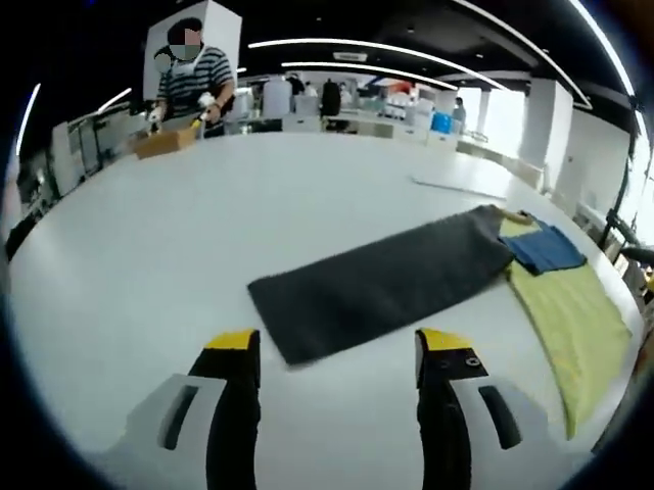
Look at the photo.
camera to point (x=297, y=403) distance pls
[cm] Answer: 10.8 cm, roughly.
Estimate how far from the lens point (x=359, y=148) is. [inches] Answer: It's roughly 26.1 in from the lens.
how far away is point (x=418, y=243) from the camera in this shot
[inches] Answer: I'd estimate 9.3 in.
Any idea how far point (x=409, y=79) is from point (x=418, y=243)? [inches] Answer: About 258.8 in, straight-line.
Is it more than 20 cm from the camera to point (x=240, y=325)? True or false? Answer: False.
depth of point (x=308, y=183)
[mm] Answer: Its depth is about 384 mm.
